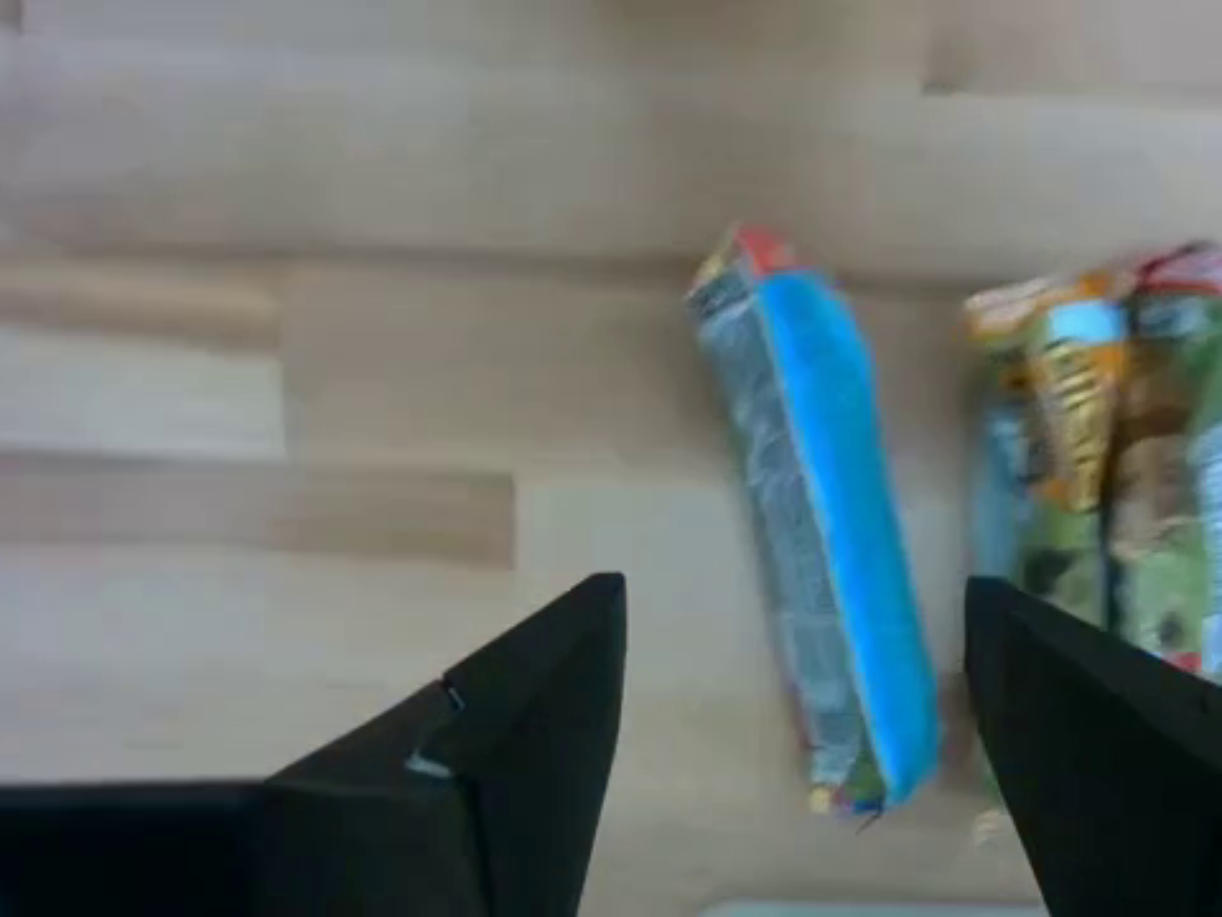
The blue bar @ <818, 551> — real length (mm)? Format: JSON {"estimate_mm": 124}
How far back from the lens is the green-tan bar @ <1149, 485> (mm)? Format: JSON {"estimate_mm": 173}
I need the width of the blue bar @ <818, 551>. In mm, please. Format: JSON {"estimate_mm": 31}
